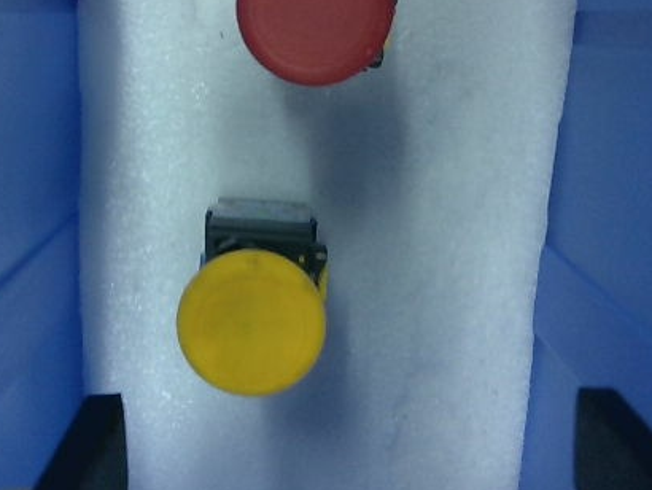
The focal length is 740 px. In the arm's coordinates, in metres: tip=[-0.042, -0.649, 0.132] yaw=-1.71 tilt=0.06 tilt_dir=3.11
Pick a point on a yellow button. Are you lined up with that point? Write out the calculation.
Yellow button: pixel (253, 322)
Spot straight below the gripper: (332, 337)
Gap right in the image ≈ -0.021 m
Gap up in the image ≈ 0.005 m
Image right, in the arm's axes = (cos(yaw), sin(yaw)) = (cos(-1.71), sin(-1.71)) = (-0.139, -0.990)
Image up, in the arm's axes = (-sin(yaw), cos(yaw)) = (0.990, -0.139)
Move = gap right · image right + gap up · image up = -0.021 · (-0.139, -0.990) + 0.005 · (0.990, -0.139) = (0.008, 0.020) m
Target = tip + move = (-0.042, -0.649) + (0.008, 0.020) = (-0.034, -0.629) m
Distance to move = √(0.008² + 0.020²) = 0.022 m
Lined up (within 0.02 m)? 0.022 ≥ 0.02, so no
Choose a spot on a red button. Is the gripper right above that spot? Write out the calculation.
Red button: pixel (314, 3)
Spot straight below the gripper: (332, 337)
Gap right in the image ≈ -0.005 m
Gap up in the image ≈ 0.088 m
Image right, in the arm's axes = (cos(yaw), sin(yaw)) = (cos(-1.71), sin(-1.71)) = (-0.139, -0.990)
Image up, in the arm's axes = (-sin(yaw), cos(yaw)) = (0.990, -0.139)
Move = gap right · image right + gap up · image up = -0.005 · (-0.139, -0.990) + 0.088 · (0.990, -0.139) = (0.088, -0.007) m
Target = tip + move = (-0.042, -0.649) + (0.088, -0.007) = (0.046, -0.656) m
Distance to move = √(0.088² + (-0.007)²) = 0.088 m
Lined up (within 0.02 m)? 0.088 ≥ 0.02, so no
